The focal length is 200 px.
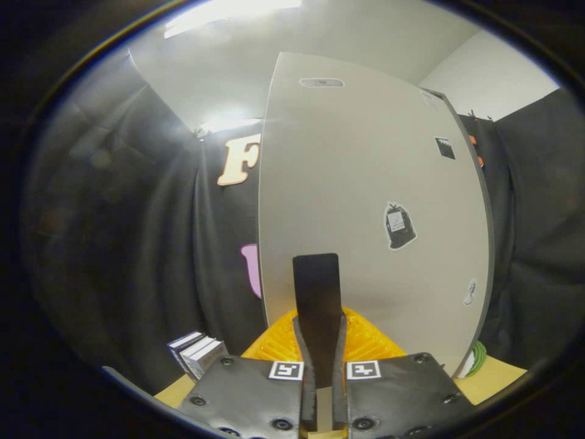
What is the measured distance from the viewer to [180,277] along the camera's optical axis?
0.73 m

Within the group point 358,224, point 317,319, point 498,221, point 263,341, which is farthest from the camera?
point 498,221

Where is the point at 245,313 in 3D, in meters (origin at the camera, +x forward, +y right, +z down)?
(0.747, -0.214, 0.449)

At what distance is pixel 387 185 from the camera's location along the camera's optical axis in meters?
0.18

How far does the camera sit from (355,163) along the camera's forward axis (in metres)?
0.18

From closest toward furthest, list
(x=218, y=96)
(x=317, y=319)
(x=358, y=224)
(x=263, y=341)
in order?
(x=263, y=341) → (x=317, y=319) → (x=358, y=224) → (x=218, y=96)

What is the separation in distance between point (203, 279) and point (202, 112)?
6.344 feet

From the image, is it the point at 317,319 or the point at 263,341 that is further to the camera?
the point at 317,319

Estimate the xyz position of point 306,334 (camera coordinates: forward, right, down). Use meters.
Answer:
(0.107, 0.006, 0.083)

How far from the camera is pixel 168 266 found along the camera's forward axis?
2.199 feet

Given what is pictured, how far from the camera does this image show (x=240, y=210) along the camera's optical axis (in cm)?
81.3

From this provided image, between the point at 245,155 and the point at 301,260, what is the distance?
2.676 ft

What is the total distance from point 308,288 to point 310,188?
0.10 metres

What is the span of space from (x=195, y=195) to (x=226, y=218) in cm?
24.4

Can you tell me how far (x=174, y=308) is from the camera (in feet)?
2.05

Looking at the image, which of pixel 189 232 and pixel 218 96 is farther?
pixel 218 96

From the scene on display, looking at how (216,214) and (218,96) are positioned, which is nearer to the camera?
(216,214)

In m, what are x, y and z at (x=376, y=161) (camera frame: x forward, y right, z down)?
(0.187, 0.086, -0.071)

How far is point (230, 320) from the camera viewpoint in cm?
75.9

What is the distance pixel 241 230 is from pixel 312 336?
2.403 feet

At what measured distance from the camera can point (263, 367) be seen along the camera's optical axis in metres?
0.06

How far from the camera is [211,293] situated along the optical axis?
0.80 m

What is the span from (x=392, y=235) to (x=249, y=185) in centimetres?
72.3
